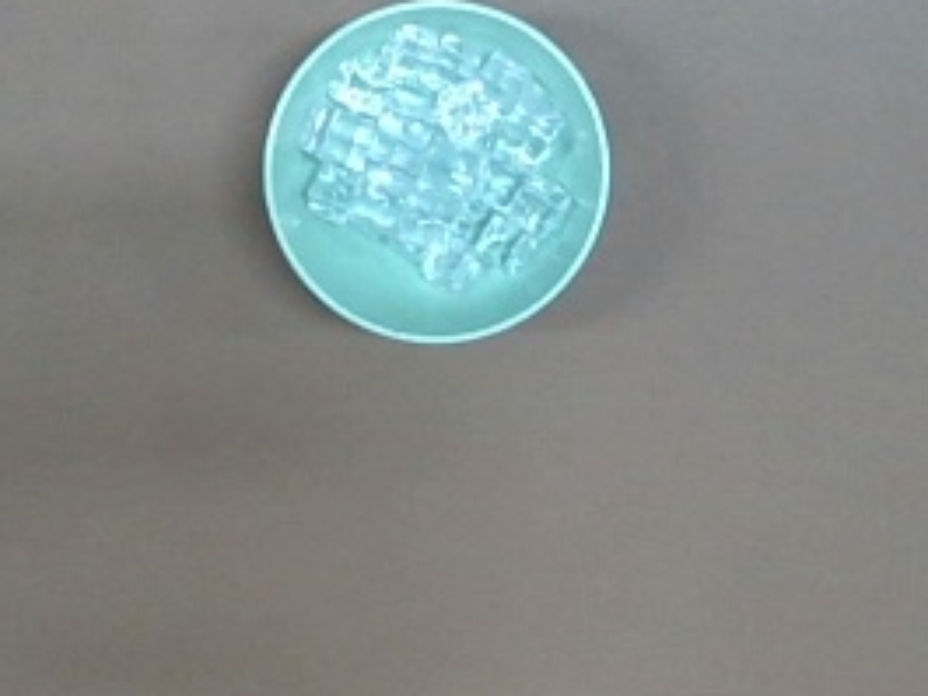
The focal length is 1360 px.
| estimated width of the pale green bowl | 5.4 inches |
